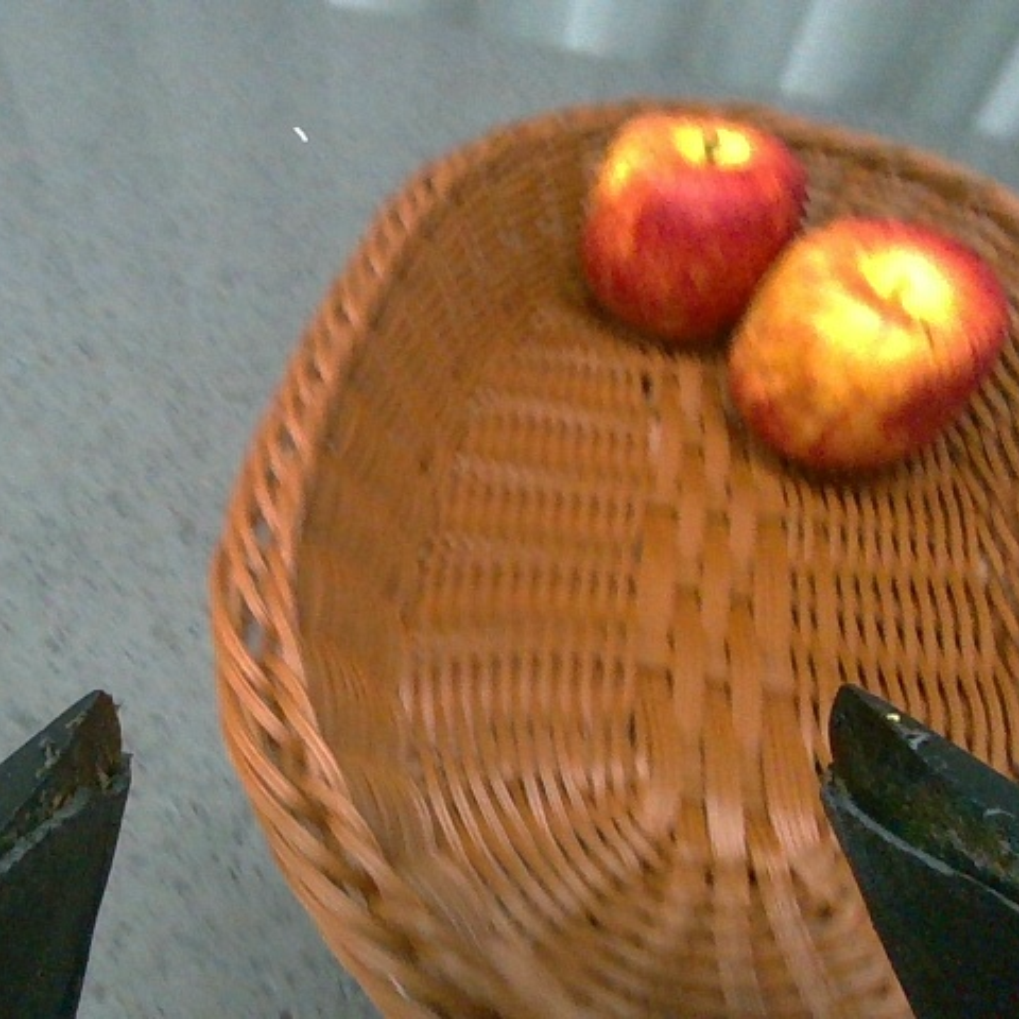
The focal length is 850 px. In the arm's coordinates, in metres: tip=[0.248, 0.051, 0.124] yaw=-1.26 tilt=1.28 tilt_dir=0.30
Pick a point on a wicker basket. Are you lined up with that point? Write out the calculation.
Wicker basket: pixel (542, 627)
Going straight down, the gripper lands at: (421, 862)
Error right in the image ≈ 0.039 m
Error up in the image ≈ 0.081 m
Image right, in the arm's axes = (cos(yaw), sin(yaw)) = (cos(-1.26), sin(-1.26)) = (0.306, -0.952)
Image up, in the arm's axes = (-sin(yaw), cos(yaw)) = (0.952, 0.306)
Move = error right · image right + error up · image up = 0.039 · (0.306, -0.952) + 0.081 · (0.952, 0.306) = (0.089, -0.012) m
Target = tip + move = (0.248, 0.051) + (0.089, -0.012) = (0.337, 0.039) m
Distance to move = √(0.089² + (-0.012)²) = 0.090 m
Lined up (within 0.02 m)? 0.090 ≥ 0.02, so no
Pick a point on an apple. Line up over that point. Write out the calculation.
Apple: pixel (697, 196)
Going straight down, the gripper lands at: (421, 862)
Error right in the image ≈ 0.088 m
Error up in the image ≈ 0.195 m
Image right, in the arm's axes = (cos(yaw), sin(yaw)) = (cos(-1.26), sin(-1.26)) = (0.306, -0.952)
Image up, in the arm's axes = (-sin(yaw), cos(yaw)) = (0.952, 0.306)
Move = error right · image right + error up · image up = 0.088 · (0.306, -0.952) + 0.195 · (0.952, 0.306) = (0.213, -0.024) m
Target = tip + move = (0.248, 0.051) + (0.213, -0.024) = (0.461, 0.027) m
Distance to move = √(0.213² + (-0.024)²) = 0.214 m
Already lined up (within 0.02 m)? 0.214 ≥ 0.02, so no
